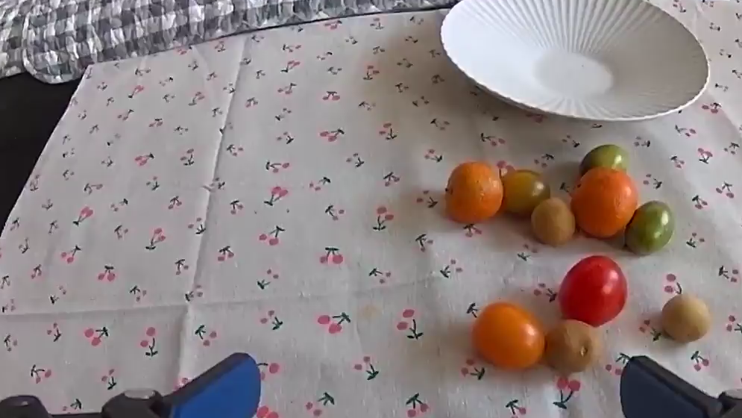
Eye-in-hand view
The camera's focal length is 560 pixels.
<question>Guess how far the red tomato near (594,287) is from the lens. Report lengths in mm. Reply in plain English.</question>
<answer>The camera is separated from the red tomato near (594,287) by 272 millimeters.</answer>
<question>Ignore everything else; how wide is the orange tomato near (507,334)? Report lengths in mm. Reply in plain English.</question>
<answer>The orange tomato near (507,334) is roughly 37 millimeters across.</answer>
<question>Distance from camera: which is greater, the white ribbed plate near (565,48) or the cherry-print cloth near (250,189)? Reply in plain English.</question>
<answer>Of the two, the white ribbed plate near (565,48) and the cherry-print cloth near (250,189), the farther is the white ribbed plate.</answer>
<question>Estimate the distance between the camera and the orange tomato near (507,334). Report lengths in mm. Reply in plain English.</question>
<answer>The depth of the orange tomato near (507,334) is 262 millimeters.</answer>
<question>Between the cherry-print cloth near (250,189) and the red tomato near (594,287), how far is it? Report lengths in mm. Reply in plain English.</question>
<answer>The direct distance between the red tomato near (594,287) and the cherry-print cloth near (250,189) works out to 234 millimeters.</answer>
